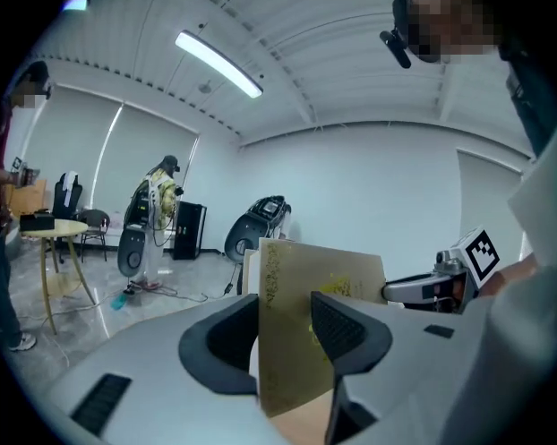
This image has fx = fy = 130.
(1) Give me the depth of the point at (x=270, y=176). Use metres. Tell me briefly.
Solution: Its depth is about 2.40 meters.
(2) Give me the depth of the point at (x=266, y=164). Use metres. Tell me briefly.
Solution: Its depth is about 2.51 meters.
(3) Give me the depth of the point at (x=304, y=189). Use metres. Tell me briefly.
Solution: Its depth is about 1.97 meters.
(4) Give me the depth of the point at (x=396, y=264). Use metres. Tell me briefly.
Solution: Its depth is about 1.18 meters.
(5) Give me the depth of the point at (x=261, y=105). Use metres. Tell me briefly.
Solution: Its depth is about 1.78 meters.
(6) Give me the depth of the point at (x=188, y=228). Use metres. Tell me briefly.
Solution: Its depth is about 2.14 meters.
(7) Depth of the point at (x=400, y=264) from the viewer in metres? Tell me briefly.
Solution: 1.15 meters.
